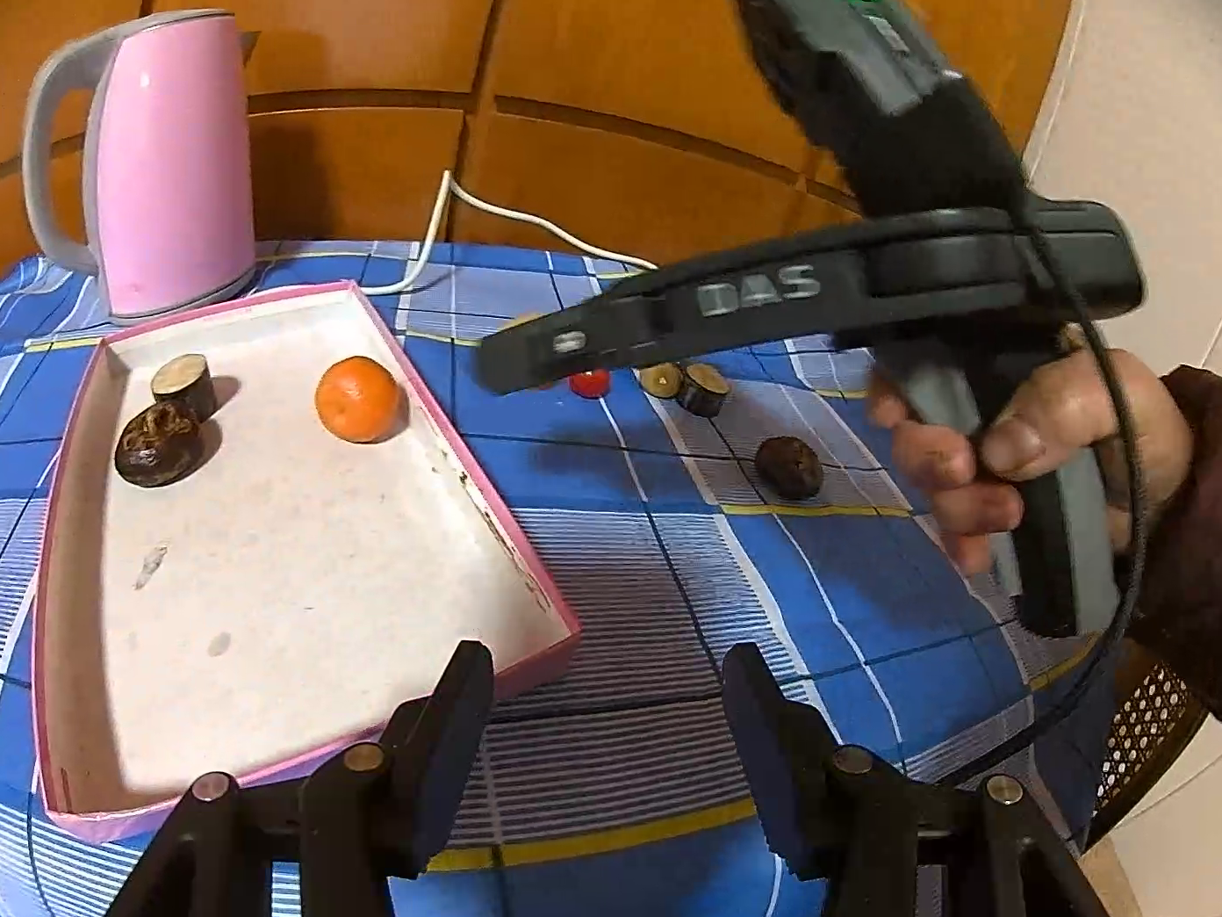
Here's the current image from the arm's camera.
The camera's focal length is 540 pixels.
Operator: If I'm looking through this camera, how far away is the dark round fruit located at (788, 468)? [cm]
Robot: about 31.1 centimetres
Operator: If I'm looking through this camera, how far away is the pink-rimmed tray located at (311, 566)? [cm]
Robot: about 19.2 centimetres
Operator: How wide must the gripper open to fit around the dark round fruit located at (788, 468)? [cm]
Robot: about 4.7 centimetres
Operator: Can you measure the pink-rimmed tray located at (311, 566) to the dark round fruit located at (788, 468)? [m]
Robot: about 0.260 metres
